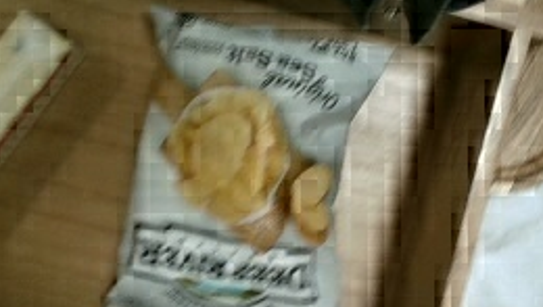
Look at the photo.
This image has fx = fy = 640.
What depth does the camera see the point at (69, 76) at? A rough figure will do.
~36cm
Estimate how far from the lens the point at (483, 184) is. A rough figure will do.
~29cm
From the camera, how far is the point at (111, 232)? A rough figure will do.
~36cm
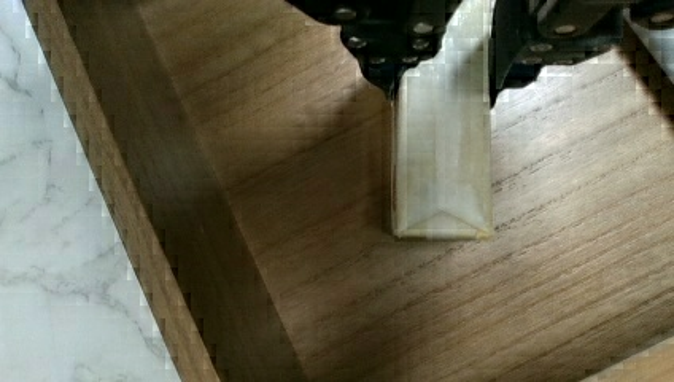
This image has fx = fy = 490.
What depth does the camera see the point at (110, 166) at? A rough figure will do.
~12cm
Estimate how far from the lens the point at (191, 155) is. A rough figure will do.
~19cm
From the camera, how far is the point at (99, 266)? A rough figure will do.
~23cm
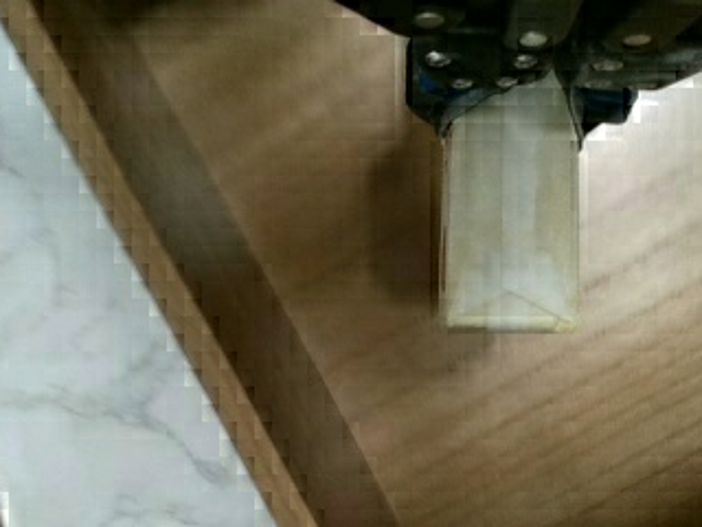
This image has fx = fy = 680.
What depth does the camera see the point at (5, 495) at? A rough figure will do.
~28cm
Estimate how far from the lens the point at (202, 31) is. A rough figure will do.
~23cm
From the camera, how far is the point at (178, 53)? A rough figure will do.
~24cm
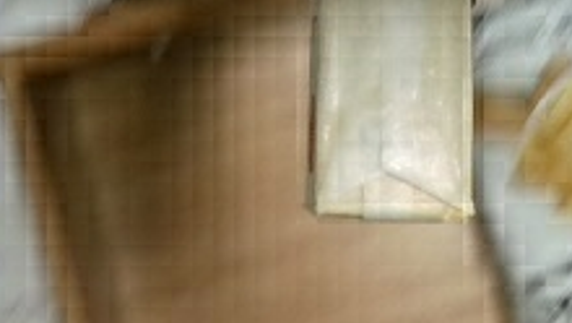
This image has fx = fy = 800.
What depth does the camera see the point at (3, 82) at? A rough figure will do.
~29cm
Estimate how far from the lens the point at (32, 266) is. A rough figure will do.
~41cm
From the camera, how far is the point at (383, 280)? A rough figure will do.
~39cm
